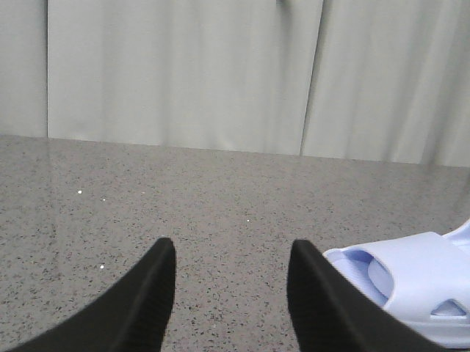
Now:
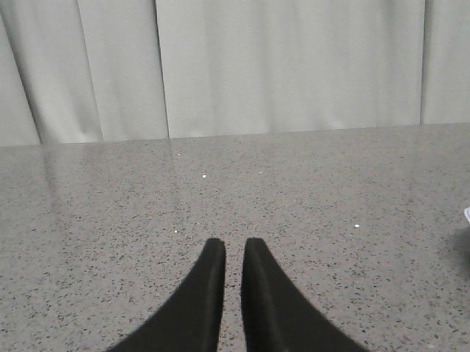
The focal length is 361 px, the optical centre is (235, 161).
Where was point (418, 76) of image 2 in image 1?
[303, 112]
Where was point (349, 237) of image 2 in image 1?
[217, 275]
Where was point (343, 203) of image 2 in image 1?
[218, 235]
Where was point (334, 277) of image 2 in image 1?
[195, 321]
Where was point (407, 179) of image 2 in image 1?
[279, 212]
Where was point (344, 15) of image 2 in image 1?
[245, 44]
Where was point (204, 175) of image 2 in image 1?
[80, 190]
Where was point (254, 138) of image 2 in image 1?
[144, 150]
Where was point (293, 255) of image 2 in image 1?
hidden
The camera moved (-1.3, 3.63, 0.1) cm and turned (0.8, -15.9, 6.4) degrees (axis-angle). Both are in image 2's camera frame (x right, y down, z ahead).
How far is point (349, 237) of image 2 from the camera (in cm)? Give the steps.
In image 1: (217, 275)
Lens distortion: small
With the camera's turn undone = (217, 275) rotated by (-0.8, 15.9, -6.4) degrees = (332, 280)
Shift in y = 280 - 237 = 43 px
Pixels from centre = 280 - 161 = 119 px
Depth = (focal length · move down - pixels from centre · move ahead) / shift = (361 · 3.63 - 119 · 0.1) / 43 = (1310.43 - 11.9) / 43 = 1298.53 / 43 = 30.2 cm
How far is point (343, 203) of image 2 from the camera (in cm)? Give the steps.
In image 1: (218, 235)
Lens distortion: small
With the camera's turn undone = (218, 235) rotated by (-0.8, 15.9, -6.4) degrees = (329, 238)
Shift in y = 238 - 203 = 35 px
Pixels from centre = 238 - 161 = 77 px
Depth = (focal length · move down - pixels from centre · move ahead) / shift = (361 · 3.63 - 77 · 0.1) / 35 = (1310.43 - 7.7) / 35 = 1302.73 / 35 = 37.2 cm
